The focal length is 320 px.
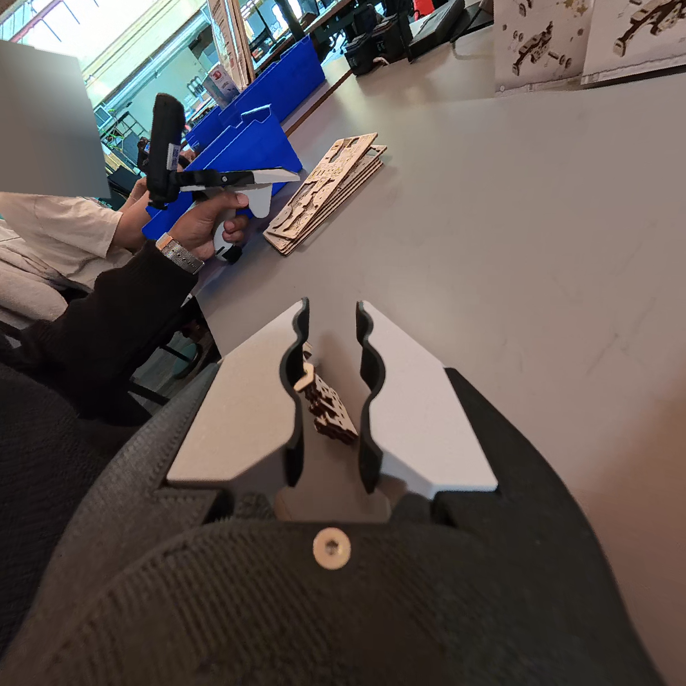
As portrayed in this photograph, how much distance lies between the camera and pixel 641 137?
0.201 m

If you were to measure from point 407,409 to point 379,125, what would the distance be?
51.2 centimetres

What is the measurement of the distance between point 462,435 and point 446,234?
8.37 inches

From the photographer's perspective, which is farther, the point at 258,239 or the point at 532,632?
the point at 258,239

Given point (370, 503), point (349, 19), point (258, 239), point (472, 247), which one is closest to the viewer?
point (370, 503)

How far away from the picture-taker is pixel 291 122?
2.545 feet

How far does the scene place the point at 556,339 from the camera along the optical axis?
16.3 cm

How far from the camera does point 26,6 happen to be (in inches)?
152.77

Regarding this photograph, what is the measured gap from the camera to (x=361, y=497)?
172 mm

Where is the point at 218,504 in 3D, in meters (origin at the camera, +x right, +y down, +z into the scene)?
(-0.024, 0.031, 0.061)

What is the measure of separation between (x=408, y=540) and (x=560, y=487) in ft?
0.116

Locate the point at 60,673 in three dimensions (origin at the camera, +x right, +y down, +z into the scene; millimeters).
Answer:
(-34, 40, 39)

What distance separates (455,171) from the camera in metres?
0.290

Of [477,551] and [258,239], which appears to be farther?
[258,239]

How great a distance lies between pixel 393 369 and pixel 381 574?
0.053 metres

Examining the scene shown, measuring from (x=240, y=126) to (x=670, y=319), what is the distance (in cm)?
74.3

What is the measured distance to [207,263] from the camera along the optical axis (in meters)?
0.548

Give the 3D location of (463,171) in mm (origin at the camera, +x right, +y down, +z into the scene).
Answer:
(108, -157, 283)

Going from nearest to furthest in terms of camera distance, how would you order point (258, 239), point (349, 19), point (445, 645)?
point (445, 645) → point (258, 239) → point (349, 19)

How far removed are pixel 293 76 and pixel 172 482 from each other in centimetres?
107.4

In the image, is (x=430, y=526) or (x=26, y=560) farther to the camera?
(x=26, y=560)

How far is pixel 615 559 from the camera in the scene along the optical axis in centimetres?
11.4

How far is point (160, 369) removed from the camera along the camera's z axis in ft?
7.015
